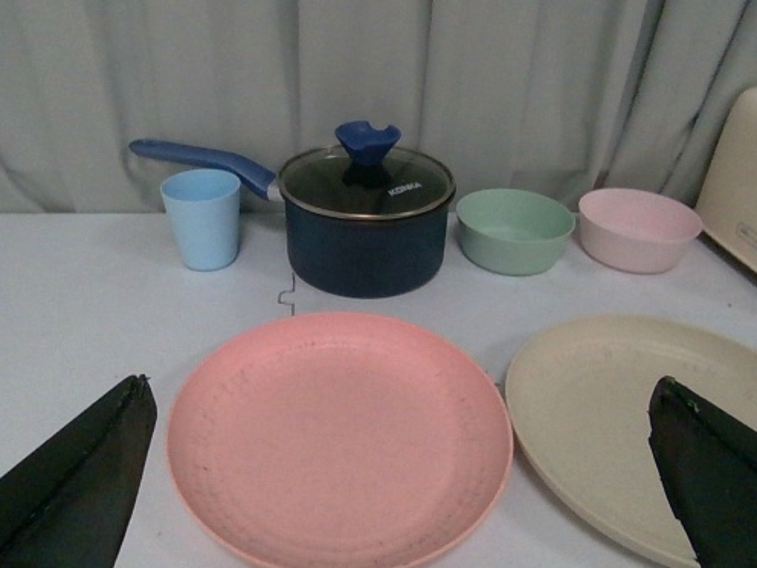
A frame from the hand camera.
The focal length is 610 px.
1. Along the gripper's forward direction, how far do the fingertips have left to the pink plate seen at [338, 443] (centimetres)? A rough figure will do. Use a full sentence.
The fingertips would come level with the pink plate seen at [338, 443] after a forward move of 22 centimetres.
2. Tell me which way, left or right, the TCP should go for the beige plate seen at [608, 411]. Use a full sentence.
To bring the tool in line with the beige plate seen at [608, 411], nudge it right.
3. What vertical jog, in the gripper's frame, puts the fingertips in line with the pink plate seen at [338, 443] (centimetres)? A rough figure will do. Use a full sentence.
The up/down offset of the pink plate seen at [338, 443] from the tool axis, in the gripper's frame, is 25 centimetres down.
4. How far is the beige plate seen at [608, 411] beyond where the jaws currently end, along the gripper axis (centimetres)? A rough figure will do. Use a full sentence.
In the pointing direction, the distance still to close between the jaws and the beige plate seen at [608, 411] is 24 centimetres.
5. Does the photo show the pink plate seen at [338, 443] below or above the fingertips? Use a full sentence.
The pink plate seen at [338, 443] appears below the fingertips in the photo.
